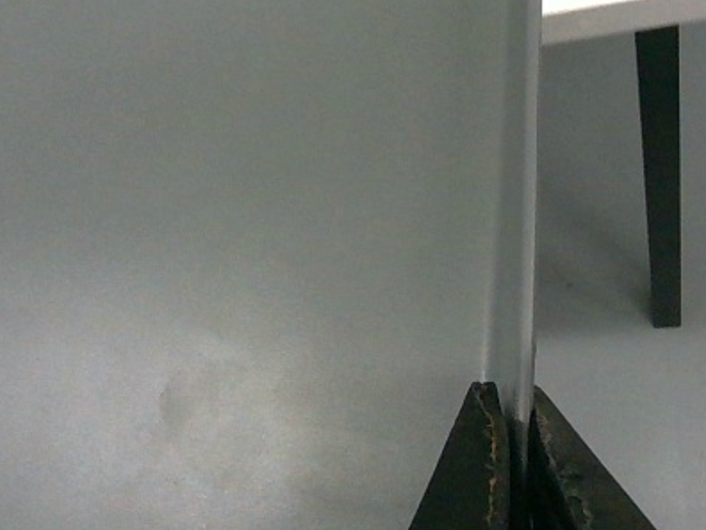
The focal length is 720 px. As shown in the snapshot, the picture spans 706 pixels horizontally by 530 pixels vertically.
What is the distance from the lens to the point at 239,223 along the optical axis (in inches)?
5.31

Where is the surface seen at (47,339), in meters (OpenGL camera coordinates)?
(-0.056, -0.014, -0.141)

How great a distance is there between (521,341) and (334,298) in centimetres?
3.7

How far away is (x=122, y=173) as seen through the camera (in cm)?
15.0

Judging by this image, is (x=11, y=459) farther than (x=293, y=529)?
Yes

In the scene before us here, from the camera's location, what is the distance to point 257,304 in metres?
0.127

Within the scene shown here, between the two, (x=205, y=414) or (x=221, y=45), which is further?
(x=221, y=45)

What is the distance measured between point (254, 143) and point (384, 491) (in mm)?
71

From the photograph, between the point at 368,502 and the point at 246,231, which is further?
the point at 246,231

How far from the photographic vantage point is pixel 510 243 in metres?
0.108

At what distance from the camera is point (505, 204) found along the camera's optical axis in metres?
0.114

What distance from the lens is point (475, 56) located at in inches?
5.12

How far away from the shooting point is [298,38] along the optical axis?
0.489ft

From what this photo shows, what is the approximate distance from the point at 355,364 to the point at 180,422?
0.105 ft

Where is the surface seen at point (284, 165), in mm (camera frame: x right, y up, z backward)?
(-13, 19, -137)

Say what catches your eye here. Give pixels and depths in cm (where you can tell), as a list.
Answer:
- tray (175, 250): 13.8 cm
- black counter leg (658, 161)

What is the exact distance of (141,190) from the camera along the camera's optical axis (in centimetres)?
14.7

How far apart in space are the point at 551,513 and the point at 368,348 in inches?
1.79
